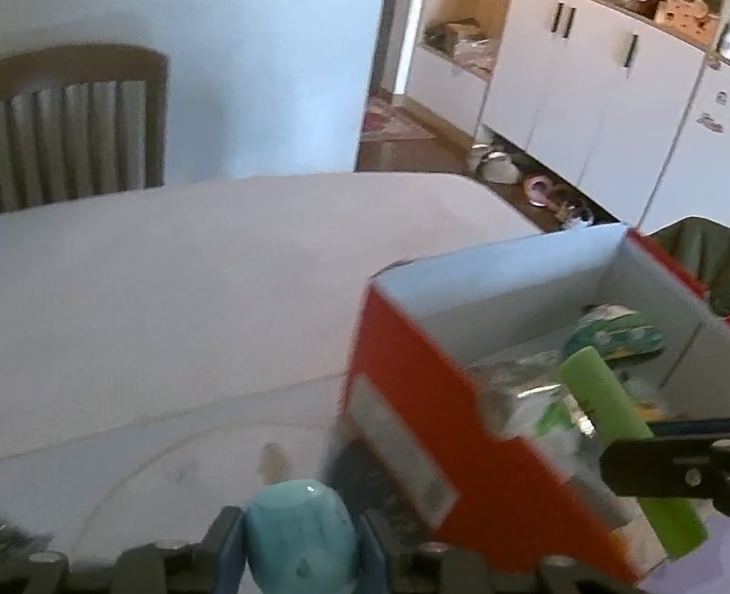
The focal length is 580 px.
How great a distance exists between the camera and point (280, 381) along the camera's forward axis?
0.39 metres

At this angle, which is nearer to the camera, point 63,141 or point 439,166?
point 63,141

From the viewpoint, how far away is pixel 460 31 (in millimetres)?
2721

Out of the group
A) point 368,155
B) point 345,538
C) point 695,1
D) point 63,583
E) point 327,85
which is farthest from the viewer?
point 368,155

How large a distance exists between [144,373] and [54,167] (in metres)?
0.86

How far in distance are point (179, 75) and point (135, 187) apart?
10.55 inches

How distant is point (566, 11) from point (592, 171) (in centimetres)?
69.7

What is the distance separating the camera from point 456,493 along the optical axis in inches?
11.44

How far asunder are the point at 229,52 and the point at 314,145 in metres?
0.35

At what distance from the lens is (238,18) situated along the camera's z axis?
113.0 cm

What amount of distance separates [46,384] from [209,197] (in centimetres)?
27.9

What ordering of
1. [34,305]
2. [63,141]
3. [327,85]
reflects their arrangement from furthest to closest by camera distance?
[327,85], [63,141], [34,305]

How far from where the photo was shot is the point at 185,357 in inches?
15.40

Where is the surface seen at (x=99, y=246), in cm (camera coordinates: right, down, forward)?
(-23.4, -5.1, 47.4)

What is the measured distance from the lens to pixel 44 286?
42.3cm

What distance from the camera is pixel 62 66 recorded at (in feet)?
2.95

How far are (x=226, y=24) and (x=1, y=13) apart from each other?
47.6 cm

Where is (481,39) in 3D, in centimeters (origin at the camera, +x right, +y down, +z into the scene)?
(61.1, -132.7, 270.3)

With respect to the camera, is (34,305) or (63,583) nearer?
(63,583)

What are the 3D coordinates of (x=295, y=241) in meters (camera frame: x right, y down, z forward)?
(-0.064, -0.052, 0.532)

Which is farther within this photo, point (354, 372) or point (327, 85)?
point (327, 85)

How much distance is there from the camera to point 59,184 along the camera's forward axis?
1041 mm

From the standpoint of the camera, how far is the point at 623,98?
1.99 m
